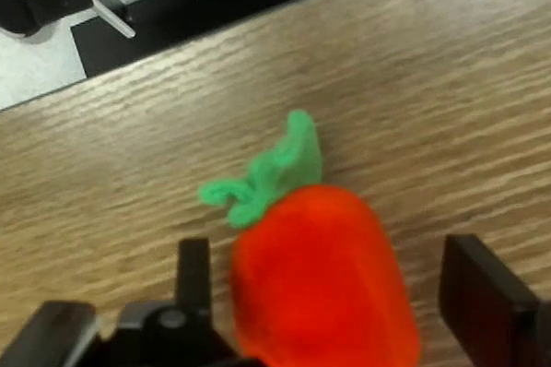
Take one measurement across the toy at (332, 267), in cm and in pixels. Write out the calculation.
Real size ≈ 3.9 cm
Opposite edges: (234, 314), (388, 242)
Size in the image = √((388 − 234)² + (314 − 242)²) = 170 px
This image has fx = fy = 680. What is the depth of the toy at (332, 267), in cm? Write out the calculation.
Distance from the camera = focal length × real size / size in the image = 680 × 3.9 / 170 = 15.6 cm
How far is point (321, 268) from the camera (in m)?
0.15
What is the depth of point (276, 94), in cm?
19.5
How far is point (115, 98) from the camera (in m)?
0.20
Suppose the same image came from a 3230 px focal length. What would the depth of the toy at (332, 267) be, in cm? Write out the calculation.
Distance from the camera = focal length × real size / size in the image = 3230 × 3.9 / 170 = 74.1 cm
